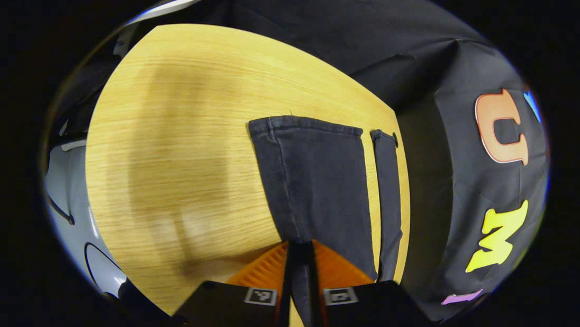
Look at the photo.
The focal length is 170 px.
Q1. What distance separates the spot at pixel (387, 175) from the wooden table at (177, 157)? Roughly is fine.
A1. 16 inches

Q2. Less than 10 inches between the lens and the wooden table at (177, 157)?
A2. yep

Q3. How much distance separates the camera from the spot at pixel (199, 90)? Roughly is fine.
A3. 5 inches

